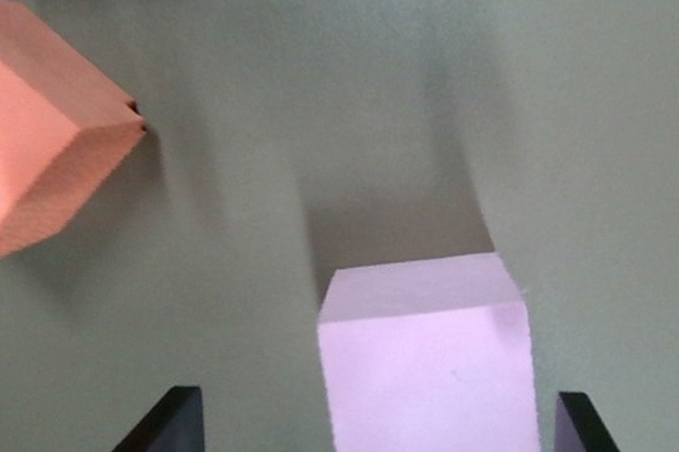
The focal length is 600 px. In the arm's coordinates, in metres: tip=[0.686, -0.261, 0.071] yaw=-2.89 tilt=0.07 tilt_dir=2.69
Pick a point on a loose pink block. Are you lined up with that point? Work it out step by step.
Loose pink block: at (429, 375)
Where the gripper would land: (380, 396)
Error right in the picture ≈ 0.015 m
Error up in the picture ≈ 0.006 m
Picture right, in the arm's axes = (cos(yaw), sin(yaw)) = (cos(-2.89), sin(-2.89)) = (-0.969, -0.249)
Picture up, in the arm's axes = (-sin(yaw), cos(yaw)) = (0.249, -0.969)
Move = error right × picture right + error up × picture up = 0.015 × (-0.969, -0.249) + 0.006 × (0.249, -0.969) = (-0.013, -0.010) m
Target = tip + move = (0.686, -0.261) + (-0.013, -0.010) = (0.673, -0.271) m
Length of the move = √((-0.013)² + (-0.010)²) = 0.016 m
Lined up (within 0.02 m)? 0.016 < 0.02, so yes
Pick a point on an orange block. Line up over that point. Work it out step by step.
Orange block: at (3, 143)
Where the gripper would land: (380, 396)
Error right in the picture ≈ -0.101 m
Error up in the picture ≈ 0.079 m
Picture right, in the arm's axes = (cos(yaw), sin(yaw)) = (cos(-2.89), sin(-2.89)) = (-0.969, -0.249)
Picture up, in the arm's axes = (-sin(yaw), cos(yaw)) = (0.249, -0.969)
Move = error right × picture right + error up × picture up = -0.101 × (-0.969, -0.249) + 0.079 × (0.249, -0.969) = (0.118, -0.051) m
Target = tip + move = (0.686, -0.261) + (0.118, -0.051) = (0.804, -0.312) m
Length of the move = √(0.118² + (-0.051)²) = 0.129 m
Lined up to begin with (within 0.02 m)? 0.129 ≥ 0.02, so no
